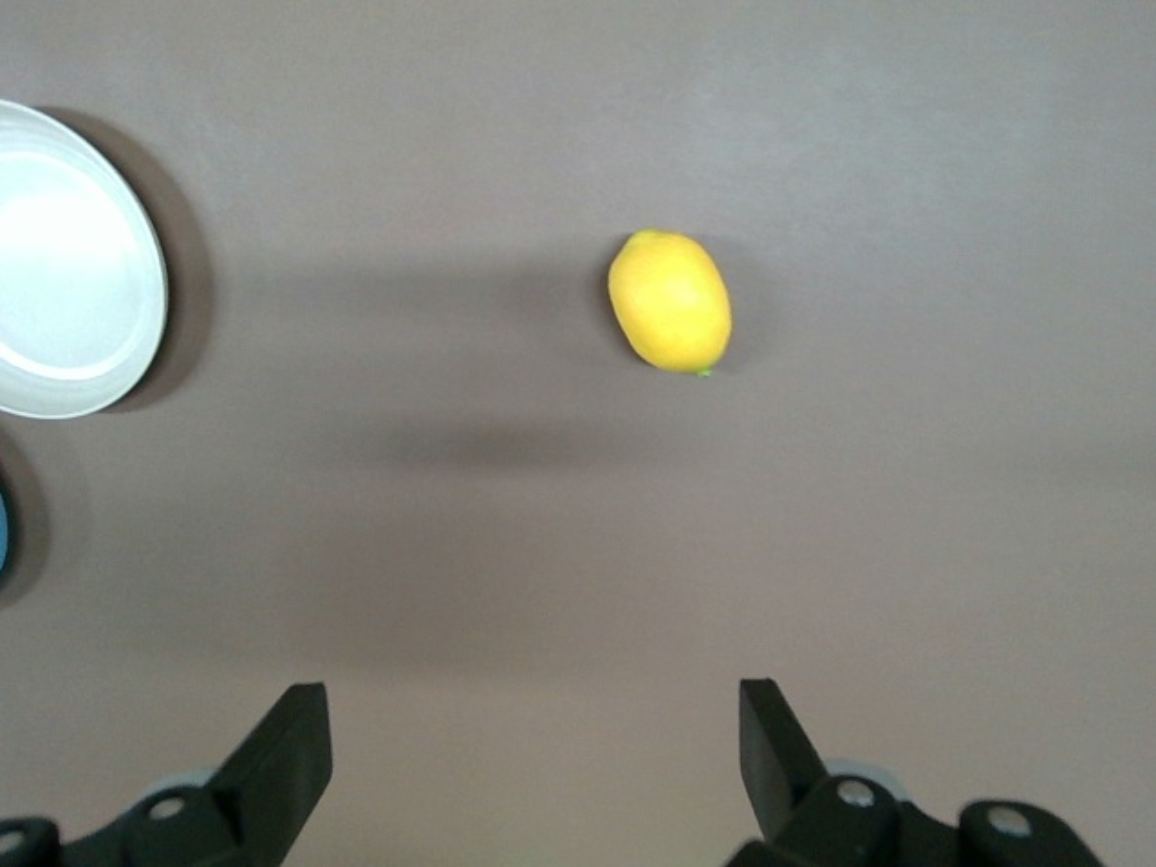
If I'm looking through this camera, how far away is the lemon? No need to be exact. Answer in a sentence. From the viewpoint of this photo, the lemon is 14 inches away.
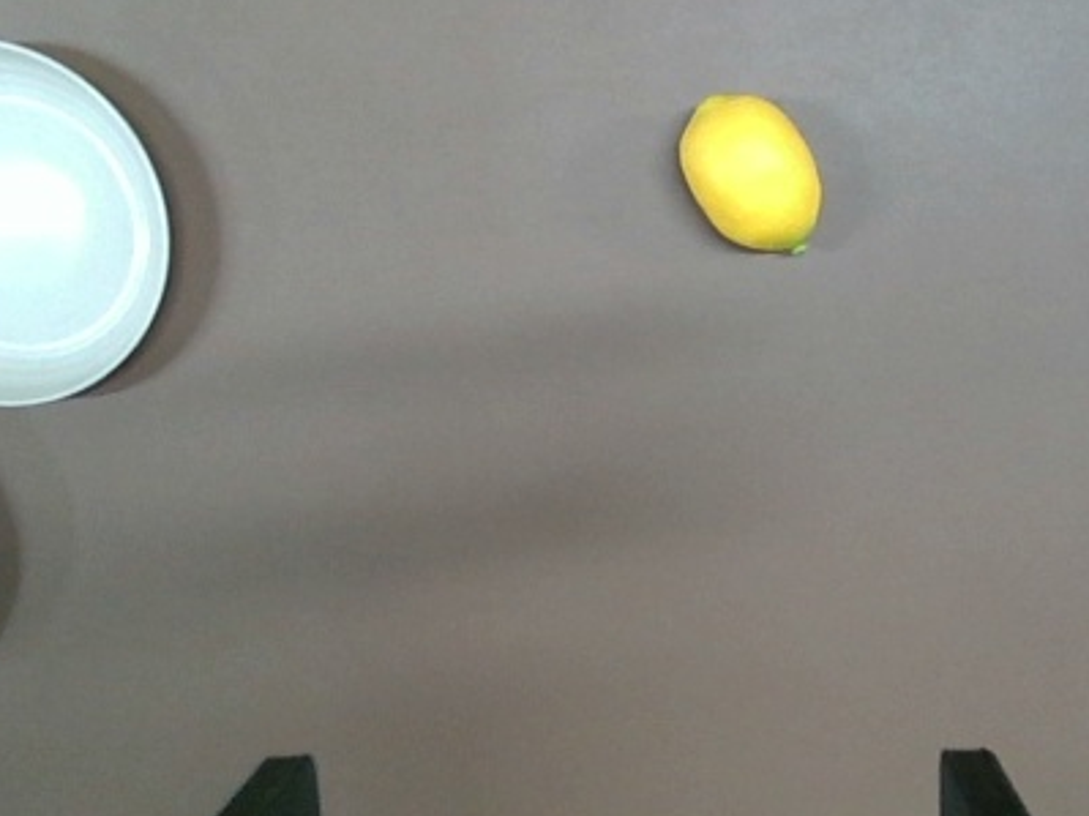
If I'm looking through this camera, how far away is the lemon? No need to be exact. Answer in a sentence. From the viewpoint of this photo, the lemon is 20 inches away.
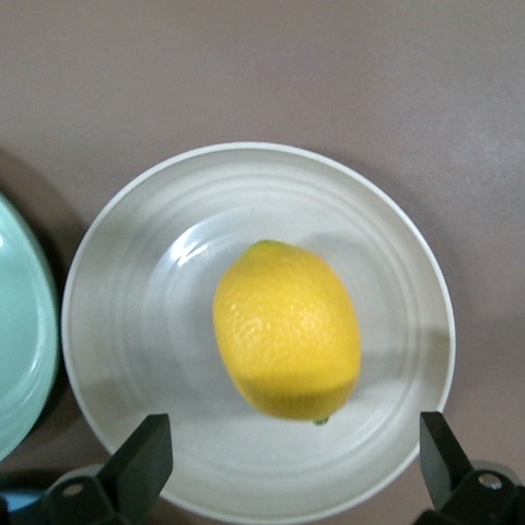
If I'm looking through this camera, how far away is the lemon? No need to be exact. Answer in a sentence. From the viewpoint of this photo, the lemon is 6 inches away.
